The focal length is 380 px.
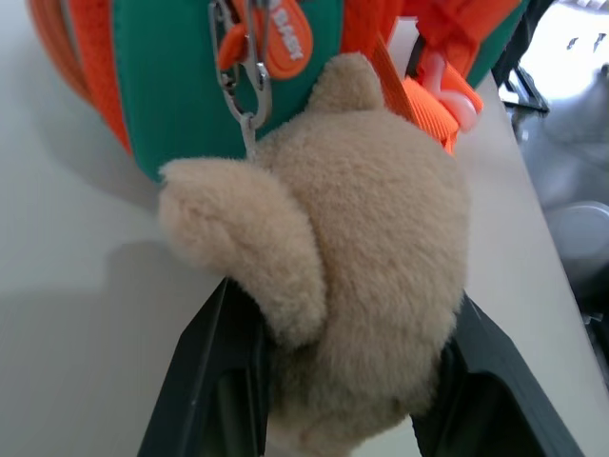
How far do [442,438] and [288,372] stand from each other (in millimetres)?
30

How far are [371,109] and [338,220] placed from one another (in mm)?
38

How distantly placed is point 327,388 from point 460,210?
41mm

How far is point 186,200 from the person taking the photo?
0.061 m

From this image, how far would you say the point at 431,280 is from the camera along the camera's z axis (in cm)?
6.2

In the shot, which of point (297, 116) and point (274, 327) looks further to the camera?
point (297, 116)

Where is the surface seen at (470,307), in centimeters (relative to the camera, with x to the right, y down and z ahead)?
(3.1, 1.5, 7.1)

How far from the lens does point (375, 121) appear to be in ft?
0.270

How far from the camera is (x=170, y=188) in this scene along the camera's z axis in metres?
0.063

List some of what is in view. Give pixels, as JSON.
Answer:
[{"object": "zipper clip", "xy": [250, 76]}]

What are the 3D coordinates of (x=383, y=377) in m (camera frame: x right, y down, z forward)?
(0.013, 0.025, 0.062)

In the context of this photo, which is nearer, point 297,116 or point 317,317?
point 317,317

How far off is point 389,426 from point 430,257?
1.30 inches

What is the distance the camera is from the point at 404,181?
69 mm

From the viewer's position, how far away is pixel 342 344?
0.062 metres

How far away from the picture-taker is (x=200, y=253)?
0.063m

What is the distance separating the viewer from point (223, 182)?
6.4cm
